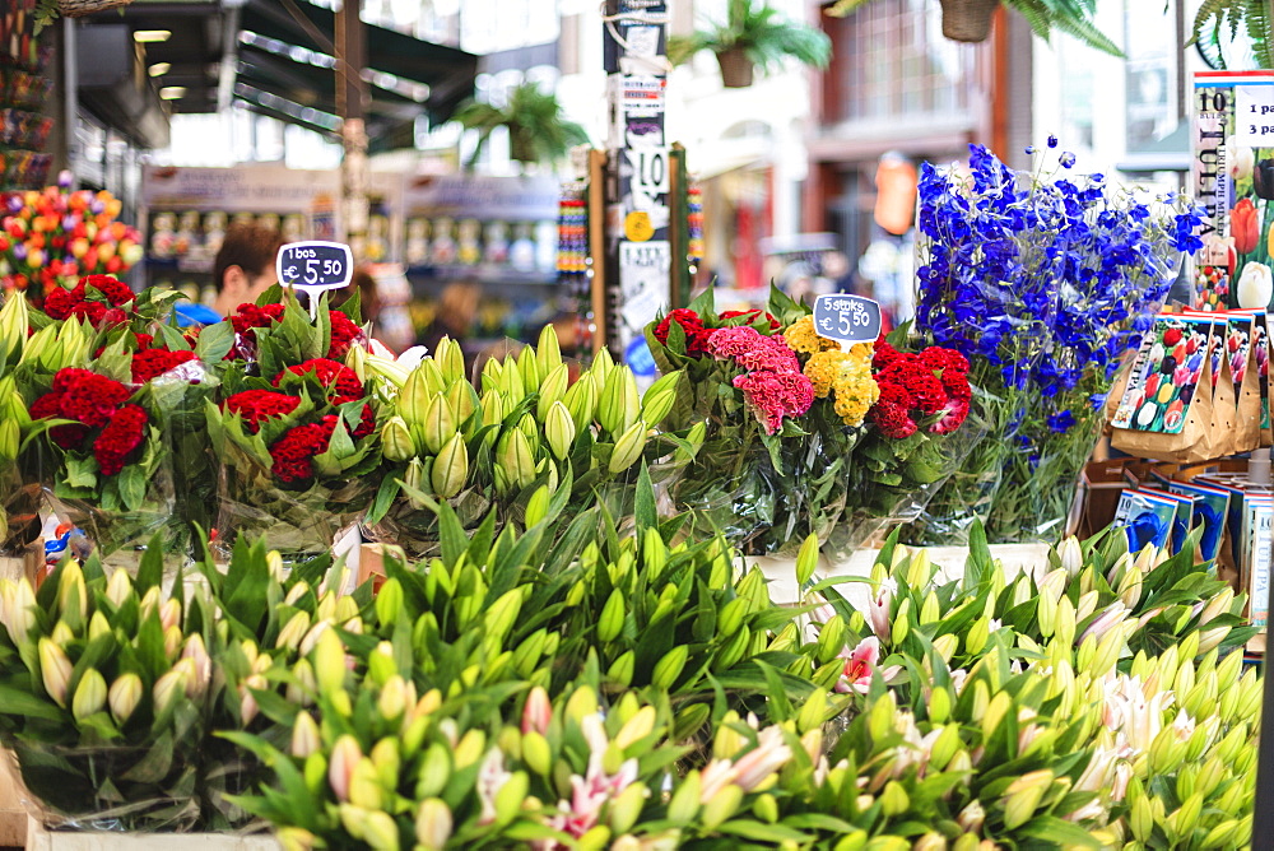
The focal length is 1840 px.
What distance separates the paper bag with bulb at (1179, 393) from the camera in m?
2.62
quick q: the bouquet of flower at (1038, 322) under 4 m from the cam?
Yes
What is the Euclidean distance between the bouquet of flower at (1038, 322) and the paper bag with bulb at (1179, 393) in m?
0.29
what is distance of pixel (284, 414) to the camera
[m]
2.07
Distance, pixel (1163, 729) to pixel (947, 609) in m?
0.27
I'd like the distance from the camera to pixel (1075, 435). [m]
2.56
Less than 1 m between the lens and pixel (1163, 729)?
No
Tell me the distance from the camera to pixel (947, 609). [m]
2.10
